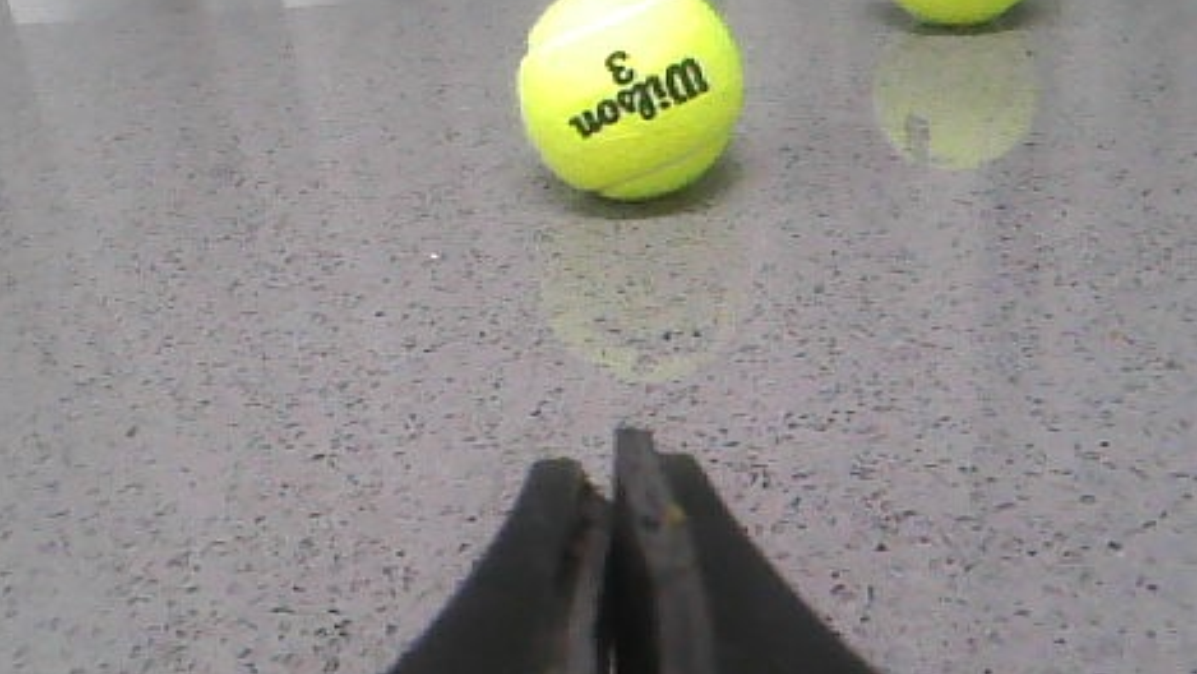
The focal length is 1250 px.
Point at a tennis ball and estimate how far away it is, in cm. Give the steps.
Pixel: (631, 85)
Edge pixels: (516, 86), (743, 86)
Apparent size = 743 - 516 = 227 px
Real size ≈ 6.6 cm
Distance = focal length · real size / apparent size = 1250 · 6.6 / 227 = 36.3 cm
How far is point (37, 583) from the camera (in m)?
0.238
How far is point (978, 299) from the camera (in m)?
0.310
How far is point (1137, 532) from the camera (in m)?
0.228
